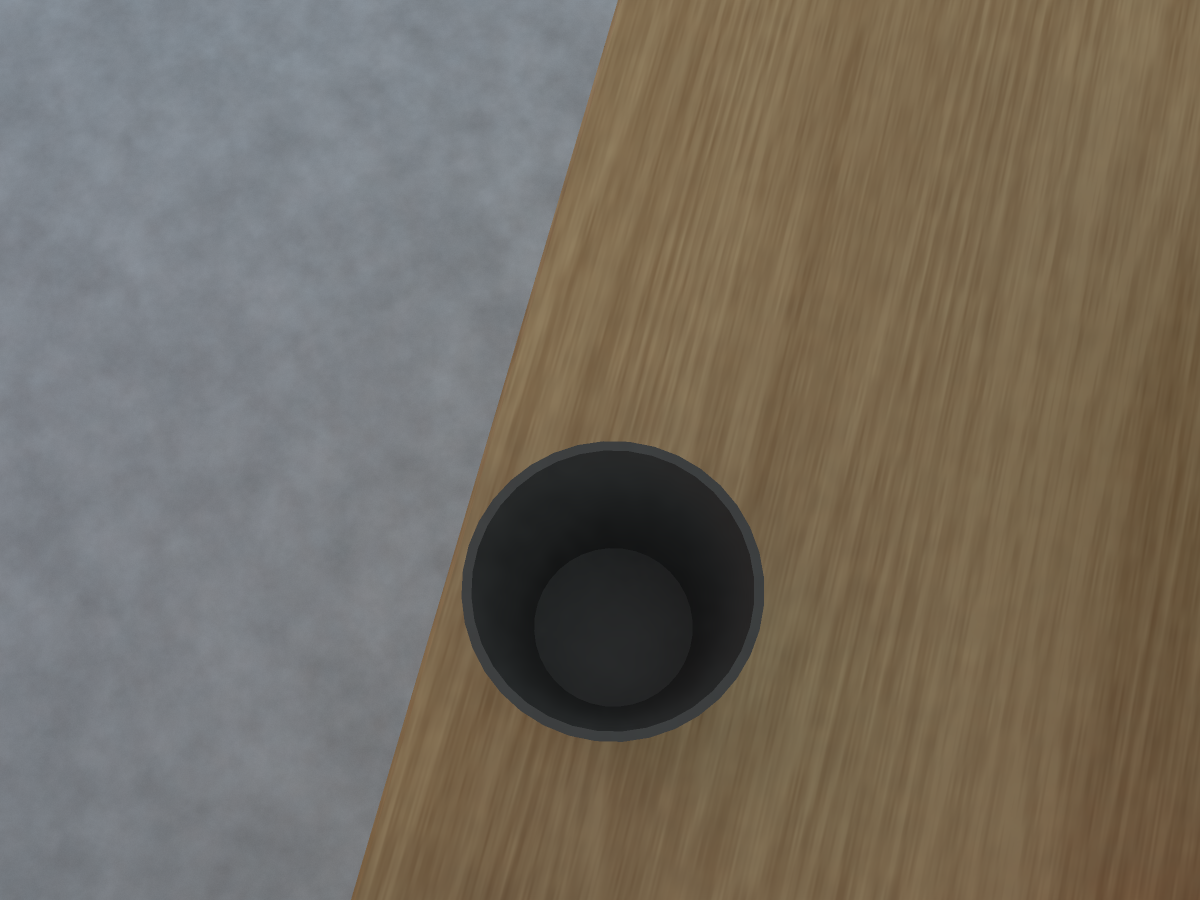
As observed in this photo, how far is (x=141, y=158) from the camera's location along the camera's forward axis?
1384 millimetres

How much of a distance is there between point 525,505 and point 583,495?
2.6 centimetres

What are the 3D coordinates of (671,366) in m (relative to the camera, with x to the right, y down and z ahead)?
(0.028, -0.032, 0.528)

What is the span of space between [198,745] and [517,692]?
91.5 centimetres

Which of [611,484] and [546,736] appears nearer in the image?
[611,484]

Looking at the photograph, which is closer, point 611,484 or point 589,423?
point 611,484

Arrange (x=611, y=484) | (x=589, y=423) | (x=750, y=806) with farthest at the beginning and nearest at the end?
1. (x=589, y=423)
2. (x=750, y=806)
3. (x=611, y=484)

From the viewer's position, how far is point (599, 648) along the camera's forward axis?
49.7 centimetres

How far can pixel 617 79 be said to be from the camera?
56.0cm

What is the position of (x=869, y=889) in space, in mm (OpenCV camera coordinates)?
(95, 154, 478)

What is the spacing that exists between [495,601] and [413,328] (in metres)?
0.92

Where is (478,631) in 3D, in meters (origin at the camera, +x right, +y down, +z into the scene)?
(-0.037, 0.055, 0.409)

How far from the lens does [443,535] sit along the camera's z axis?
1.28 metres

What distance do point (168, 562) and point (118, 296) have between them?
276mm

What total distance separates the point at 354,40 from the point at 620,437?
3.354 ft

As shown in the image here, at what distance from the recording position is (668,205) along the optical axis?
54.6 cm

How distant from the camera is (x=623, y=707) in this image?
484 mm

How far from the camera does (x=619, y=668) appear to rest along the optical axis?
19.48 inches

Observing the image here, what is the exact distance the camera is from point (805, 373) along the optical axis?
52.7cm

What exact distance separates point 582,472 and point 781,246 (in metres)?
0.16

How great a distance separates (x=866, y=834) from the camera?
1.585ft

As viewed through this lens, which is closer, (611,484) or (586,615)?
(611,484)

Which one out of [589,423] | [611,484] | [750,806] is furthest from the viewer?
[589,423]
